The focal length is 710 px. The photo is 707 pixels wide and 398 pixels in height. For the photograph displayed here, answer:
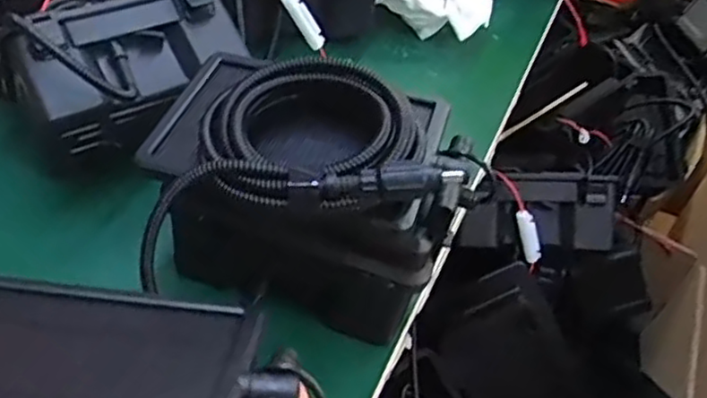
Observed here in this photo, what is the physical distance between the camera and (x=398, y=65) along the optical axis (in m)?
0.685

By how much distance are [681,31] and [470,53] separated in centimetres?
49.8

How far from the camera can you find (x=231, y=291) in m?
0.487

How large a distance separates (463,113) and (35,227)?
439 mm

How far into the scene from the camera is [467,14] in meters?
0.698

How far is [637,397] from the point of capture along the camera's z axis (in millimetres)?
752

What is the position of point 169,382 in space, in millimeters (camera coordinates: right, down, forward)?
(-76, 75, 290)

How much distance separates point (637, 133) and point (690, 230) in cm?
33.0

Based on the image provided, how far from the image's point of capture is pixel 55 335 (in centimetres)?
31.3

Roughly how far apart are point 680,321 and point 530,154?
308mm

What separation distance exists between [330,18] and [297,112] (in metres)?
0.218

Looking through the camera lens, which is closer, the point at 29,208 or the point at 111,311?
the point at 111,311

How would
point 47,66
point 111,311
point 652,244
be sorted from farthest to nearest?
point 652,244, point 47,66, point 111,311

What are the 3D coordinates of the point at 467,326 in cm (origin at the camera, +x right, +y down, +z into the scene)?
(11.0, 12.4, 70.5)

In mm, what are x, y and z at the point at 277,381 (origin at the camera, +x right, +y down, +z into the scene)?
(-31, 73, 287)

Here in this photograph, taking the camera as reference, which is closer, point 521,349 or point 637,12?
point 521,349

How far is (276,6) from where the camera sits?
61.8 cm

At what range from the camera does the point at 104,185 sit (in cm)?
54.2

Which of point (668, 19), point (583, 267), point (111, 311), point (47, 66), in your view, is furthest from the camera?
point (668, 19)

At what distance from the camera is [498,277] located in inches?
28.48

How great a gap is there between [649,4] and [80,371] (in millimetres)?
1029

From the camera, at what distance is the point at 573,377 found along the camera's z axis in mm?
734
